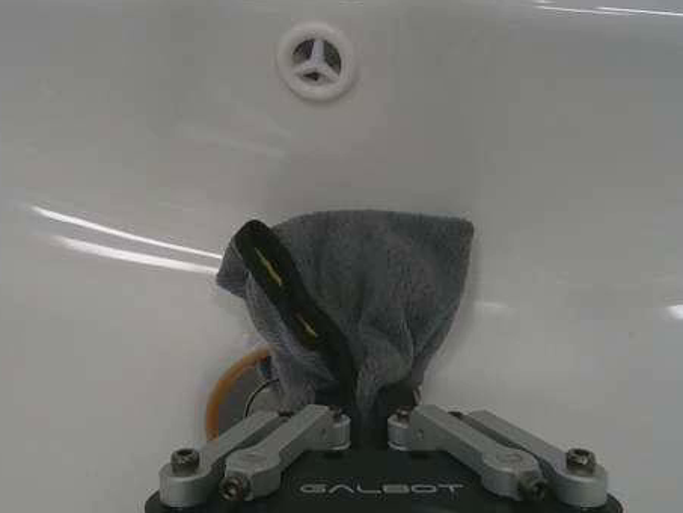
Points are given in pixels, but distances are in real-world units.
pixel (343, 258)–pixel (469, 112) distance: 7.1 centimeters.
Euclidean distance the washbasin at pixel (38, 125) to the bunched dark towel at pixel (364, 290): 15.7 centimeters.
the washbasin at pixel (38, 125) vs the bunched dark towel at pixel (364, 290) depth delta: 4.4 centimeters.
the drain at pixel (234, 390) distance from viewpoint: 24.1 centimeters.
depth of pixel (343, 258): 20.7 centimeters.
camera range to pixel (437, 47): 20.5 centimeters.
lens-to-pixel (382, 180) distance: 23.5 centimeters.
